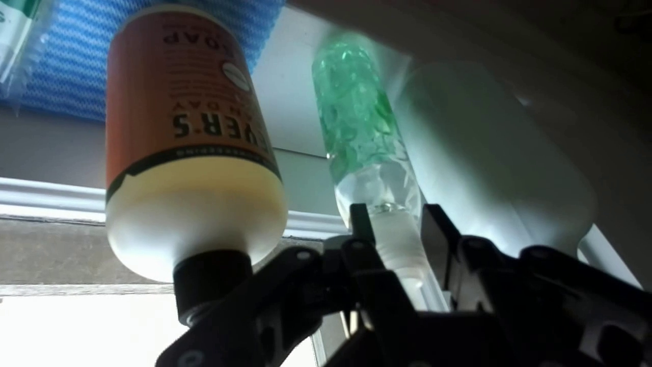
The spot at pixel (520, 124) appears at a camera distance of 211 mm.
The offset in depth of the spot at pixel (373, 127) relative to the spot at pixel (187, 225) is 64 mm.
Measured from the camera, the spot at pixel (275, 97) is 243 mm away.
In this image, the spot at pixel (82, 40) is behind the spot at pixel (364, 253) by roughly 61 mm.
From the lens, the spot at pixel (252, 115) is about 150 mm away.
distance from the spot at pixel (373, 127) to the spot at pixel (82, 40) is roughly 149 mm
